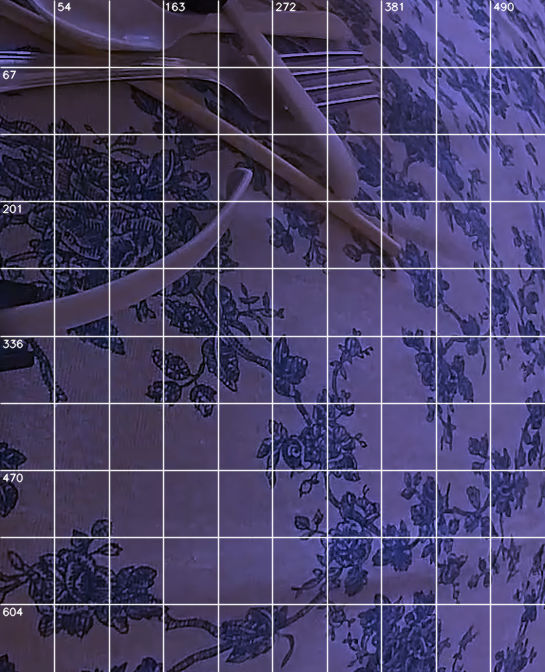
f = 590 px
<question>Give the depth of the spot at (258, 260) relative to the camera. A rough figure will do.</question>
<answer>18 centimetres</answer>
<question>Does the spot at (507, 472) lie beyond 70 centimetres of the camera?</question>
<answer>no</answer>
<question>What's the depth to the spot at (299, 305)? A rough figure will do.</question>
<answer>19 centimetres</answer>
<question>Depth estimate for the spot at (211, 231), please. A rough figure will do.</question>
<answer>16 centimetres</answer>
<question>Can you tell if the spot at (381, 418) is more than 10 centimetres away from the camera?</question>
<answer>yes</answer>
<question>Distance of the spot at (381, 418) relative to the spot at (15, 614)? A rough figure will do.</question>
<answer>14 centimetres</answer>
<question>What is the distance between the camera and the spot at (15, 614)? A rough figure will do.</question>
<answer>12 centimetres</answer>
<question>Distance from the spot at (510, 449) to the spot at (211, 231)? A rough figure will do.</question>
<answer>20 centimetres</answer>
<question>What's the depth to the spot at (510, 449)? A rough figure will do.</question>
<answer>28 centimetres</answer>
